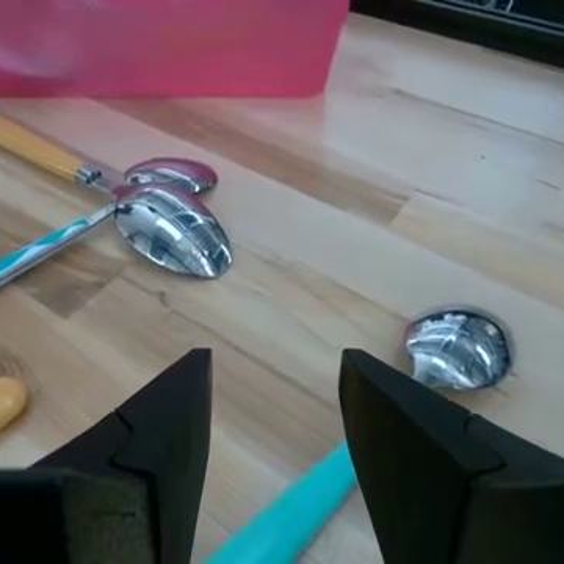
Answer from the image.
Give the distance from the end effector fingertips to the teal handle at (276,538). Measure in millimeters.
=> 69 mm.
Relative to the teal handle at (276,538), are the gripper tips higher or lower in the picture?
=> Higher.
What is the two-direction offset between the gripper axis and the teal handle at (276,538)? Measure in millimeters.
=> Right 3 mm, down 66 mm.
